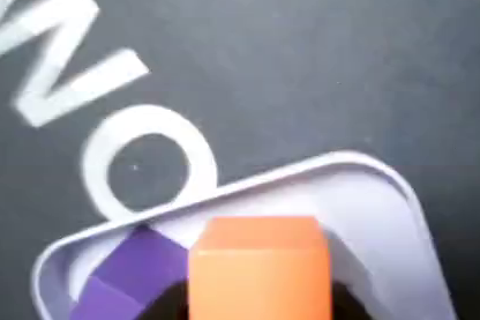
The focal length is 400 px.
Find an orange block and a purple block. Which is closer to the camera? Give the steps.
Orange block: at (261, 269), depth ≈ 9.4 cm
Purple block: at (148, 261), depth ≈ 12.3 cm
Compare the depths: 9.4 < 12.3
Closer to the camera: orange block
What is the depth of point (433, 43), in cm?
11.4
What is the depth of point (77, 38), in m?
0.13
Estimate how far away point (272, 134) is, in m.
0.13
